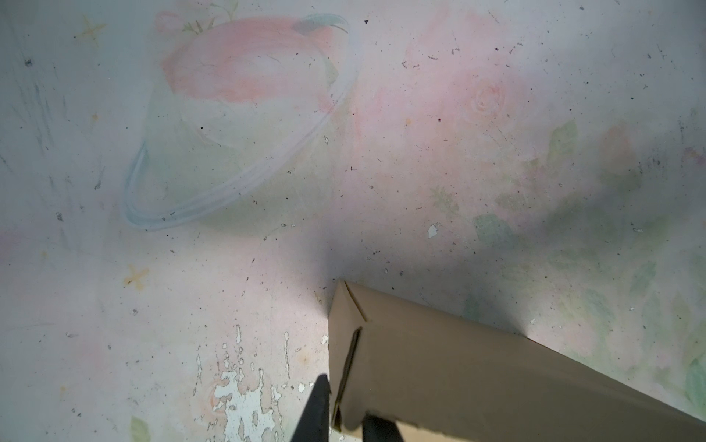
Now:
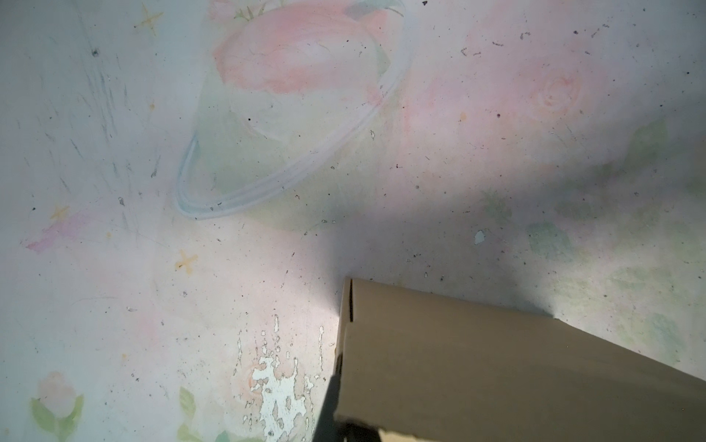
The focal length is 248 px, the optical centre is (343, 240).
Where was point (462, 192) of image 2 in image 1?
[414, 190]
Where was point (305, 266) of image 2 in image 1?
[266, 272]
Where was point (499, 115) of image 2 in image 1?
[439, 119]
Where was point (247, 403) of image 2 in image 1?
[210, 425]
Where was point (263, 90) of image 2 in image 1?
[215, 99]
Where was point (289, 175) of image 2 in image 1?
[245, 181]
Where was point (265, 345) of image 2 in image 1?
[227, 358]
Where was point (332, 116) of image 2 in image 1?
[286, 123]
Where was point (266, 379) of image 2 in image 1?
[230, 395]
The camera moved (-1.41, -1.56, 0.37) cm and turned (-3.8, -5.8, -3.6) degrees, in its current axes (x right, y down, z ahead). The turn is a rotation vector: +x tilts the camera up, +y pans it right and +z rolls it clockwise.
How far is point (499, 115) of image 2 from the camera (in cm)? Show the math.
Same point in image 1: (439, 119)
Lens distortion: small, but non-square pixels can throw off triangulation
Depth by eye ≈ 23.3 cm
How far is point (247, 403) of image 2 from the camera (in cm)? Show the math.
Same point in image 1: (210, 425)
Lens distortion: small, but non-square pixels can throw off triangulation
Depth by eye ≈ 25.5 cm
